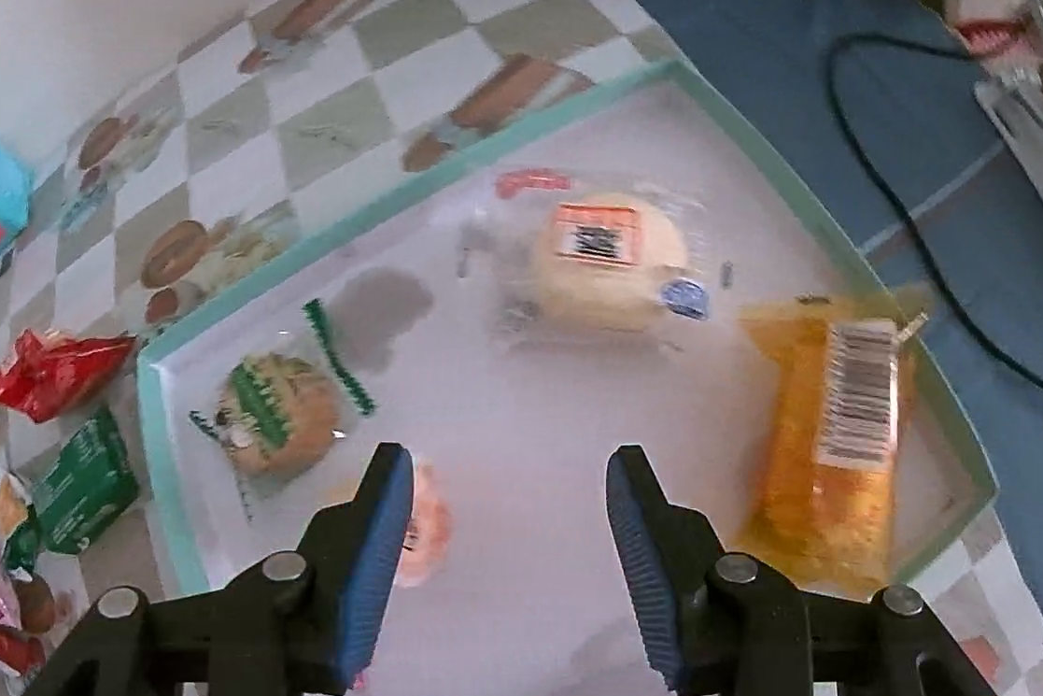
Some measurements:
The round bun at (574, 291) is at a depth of 0.191 m.
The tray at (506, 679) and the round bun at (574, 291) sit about 0.145 m from each other.
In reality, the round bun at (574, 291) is 0.052 m wide.
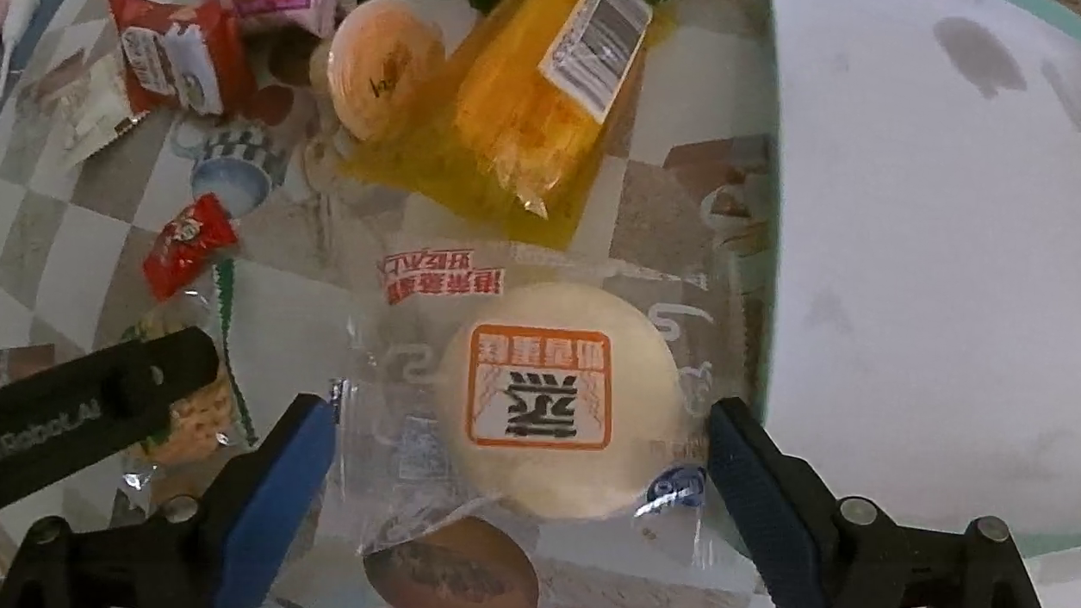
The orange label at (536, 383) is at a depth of 0.104 m.
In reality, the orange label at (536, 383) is 0.029 m wide.
